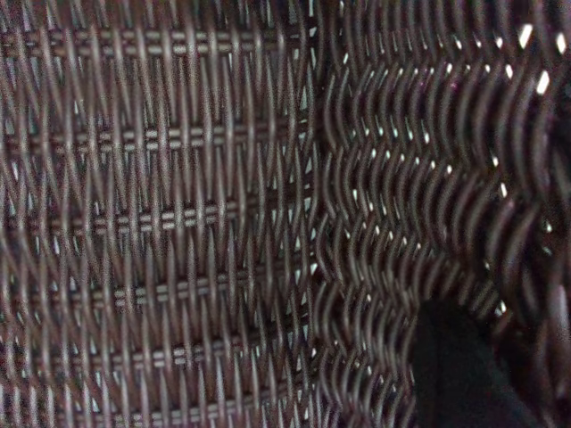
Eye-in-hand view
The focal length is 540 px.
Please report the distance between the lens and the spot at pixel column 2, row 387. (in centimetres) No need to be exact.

Around 18 cm.

